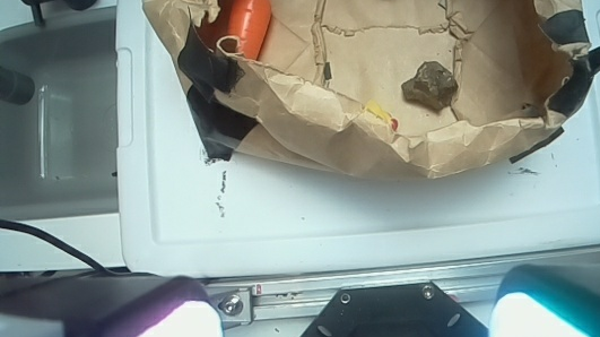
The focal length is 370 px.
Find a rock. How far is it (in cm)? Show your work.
Pixel: (429, 83)
Endpoints: (418, 103), (449, 70)
Span in the image = √((449 − 418)² + (103 − 70)²) = 45 px
True span ≈ 3.4 cm
Depth = focal length × true span / span in the image = 370 × 3.4 / 45 = 28.0 cm
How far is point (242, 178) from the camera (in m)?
0.30
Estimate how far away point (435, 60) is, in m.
0.30
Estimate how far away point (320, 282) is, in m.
0.29
